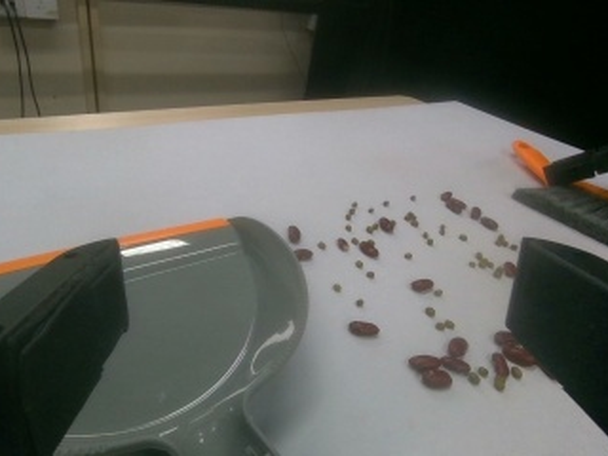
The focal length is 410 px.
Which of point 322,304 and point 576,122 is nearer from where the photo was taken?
point 322,304

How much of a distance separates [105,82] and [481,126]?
1249 mm

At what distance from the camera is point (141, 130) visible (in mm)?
392

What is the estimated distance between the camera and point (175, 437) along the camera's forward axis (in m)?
0.152

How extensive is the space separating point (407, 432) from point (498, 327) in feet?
0.333

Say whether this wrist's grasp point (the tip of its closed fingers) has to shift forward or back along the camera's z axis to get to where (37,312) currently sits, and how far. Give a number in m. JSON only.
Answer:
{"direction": "back", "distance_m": 0.052}

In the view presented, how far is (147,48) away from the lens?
1390mm

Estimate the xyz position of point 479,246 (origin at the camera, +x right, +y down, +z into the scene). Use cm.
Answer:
(13.2, 1.4, 32.1)

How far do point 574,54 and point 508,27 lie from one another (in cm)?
18.6

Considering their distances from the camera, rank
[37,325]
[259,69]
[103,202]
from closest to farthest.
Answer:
[37,325] → [103,202] → [259,69]

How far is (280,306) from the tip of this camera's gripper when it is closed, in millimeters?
110

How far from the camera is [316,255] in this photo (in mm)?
274

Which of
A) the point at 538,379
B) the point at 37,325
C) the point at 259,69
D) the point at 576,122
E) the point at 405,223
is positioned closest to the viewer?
the point at 37,325

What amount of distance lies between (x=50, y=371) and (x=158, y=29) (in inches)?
61.84

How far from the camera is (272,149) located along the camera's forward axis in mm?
409

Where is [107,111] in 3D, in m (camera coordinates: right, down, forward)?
(-0.699, -0.415, 1.406)

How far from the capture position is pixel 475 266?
0.971 ft

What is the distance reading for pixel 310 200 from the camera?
33.6 centimetres

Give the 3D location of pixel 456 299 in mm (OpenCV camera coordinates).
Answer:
(94, 44, 262)

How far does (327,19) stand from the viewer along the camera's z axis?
146.3 cm

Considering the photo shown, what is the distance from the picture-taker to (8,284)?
198 millimetres

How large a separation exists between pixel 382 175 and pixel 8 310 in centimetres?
36.8

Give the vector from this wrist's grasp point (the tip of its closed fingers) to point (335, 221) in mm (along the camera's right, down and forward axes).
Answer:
(21, -11, 201)

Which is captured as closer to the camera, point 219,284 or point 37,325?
point 37,325

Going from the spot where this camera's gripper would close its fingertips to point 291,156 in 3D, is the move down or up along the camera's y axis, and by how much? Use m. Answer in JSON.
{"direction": "up", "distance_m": 0.076}

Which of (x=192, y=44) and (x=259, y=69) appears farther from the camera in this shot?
(x=259, y=69)

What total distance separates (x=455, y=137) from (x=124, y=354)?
1.591ft
